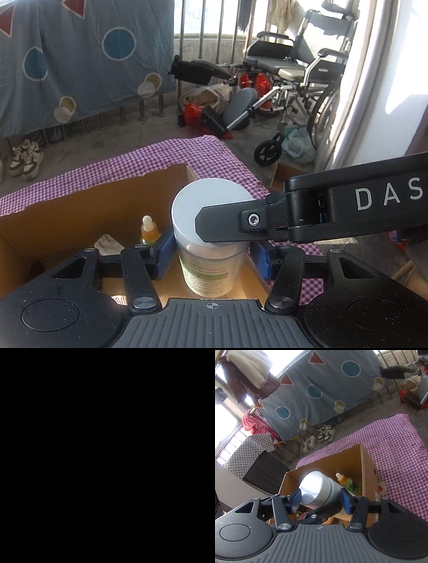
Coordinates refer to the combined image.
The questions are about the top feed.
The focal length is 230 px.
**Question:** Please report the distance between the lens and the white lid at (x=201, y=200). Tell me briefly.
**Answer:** The depth is 13.4 centimeters.

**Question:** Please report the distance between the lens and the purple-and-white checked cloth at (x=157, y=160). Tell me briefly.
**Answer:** The depth is 46.6 centimeters.

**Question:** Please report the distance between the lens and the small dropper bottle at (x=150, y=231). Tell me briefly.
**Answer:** The depth is 23.3 centimeters.

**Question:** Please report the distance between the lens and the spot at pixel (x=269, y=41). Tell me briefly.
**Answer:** The depth is 134.0 centimeters.

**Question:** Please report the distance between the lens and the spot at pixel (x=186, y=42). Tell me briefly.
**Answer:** The depth is 138.3 centimeters.

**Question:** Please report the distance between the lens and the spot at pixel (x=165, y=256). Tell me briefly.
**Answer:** The depth is 11.3 centimeters.

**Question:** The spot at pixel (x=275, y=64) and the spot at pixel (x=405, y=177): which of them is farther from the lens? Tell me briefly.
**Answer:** The spot at pixel (x=275, y=64).

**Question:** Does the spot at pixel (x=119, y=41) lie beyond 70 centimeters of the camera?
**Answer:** Yes.

